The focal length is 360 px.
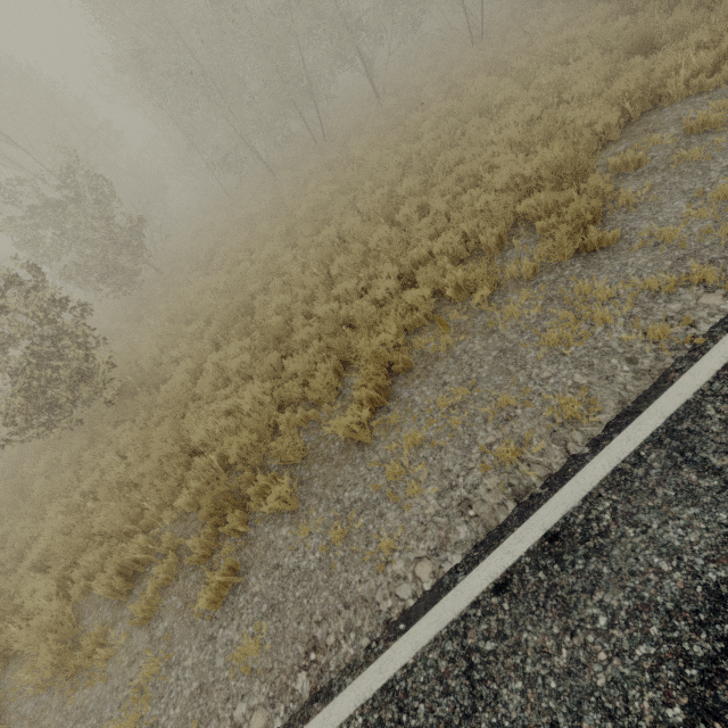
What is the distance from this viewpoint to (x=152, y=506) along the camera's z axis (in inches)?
241

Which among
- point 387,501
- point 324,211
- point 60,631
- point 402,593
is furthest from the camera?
point 324,211

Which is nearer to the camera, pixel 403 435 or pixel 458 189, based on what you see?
pixel 403 435

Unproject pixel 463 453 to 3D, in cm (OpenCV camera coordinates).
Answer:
(110, 99, 402)

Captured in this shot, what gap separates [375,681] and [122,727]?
9.83ft

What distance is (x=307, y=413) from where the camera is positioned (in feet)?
18.2

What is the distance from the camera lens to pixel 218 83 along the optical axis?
1631 centimetres

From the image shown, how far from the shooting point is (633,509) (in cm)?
281

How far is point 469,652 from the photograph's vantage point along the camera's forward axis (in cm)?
274

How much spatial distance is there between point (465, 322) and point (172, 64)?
881 inches

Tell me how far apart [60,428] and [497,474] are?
30.5ft

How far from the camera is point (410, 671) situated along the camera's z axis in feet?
9.35

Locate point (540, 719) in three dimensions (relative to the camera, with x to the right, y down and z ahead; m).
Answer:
(1.13, 2.27, 2.32)

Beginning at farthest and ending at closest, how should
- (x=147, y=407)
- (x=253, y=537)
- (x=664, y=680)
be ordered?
(x=147, y=407), (x=253, y=537), (x=664, y=680)

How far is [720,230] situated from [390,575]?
206 inches

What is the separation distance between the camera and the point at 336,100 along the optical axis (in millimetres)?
27219

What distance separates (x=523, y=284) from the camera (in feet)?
17.3

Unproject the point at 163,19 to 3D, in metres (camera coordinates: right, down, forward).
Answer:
(-8.03, -13.77, 14.56)

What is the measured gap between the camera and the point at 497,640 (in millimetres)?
2699

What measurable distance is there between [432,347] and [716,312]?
299 centimetres

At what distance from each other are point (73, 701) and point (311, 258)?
8773mm

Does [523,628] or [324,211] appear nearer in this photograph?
[523,628]

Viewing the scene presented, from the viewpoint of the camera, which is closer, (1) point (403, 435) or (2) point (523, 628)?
(2) point (523, 628)
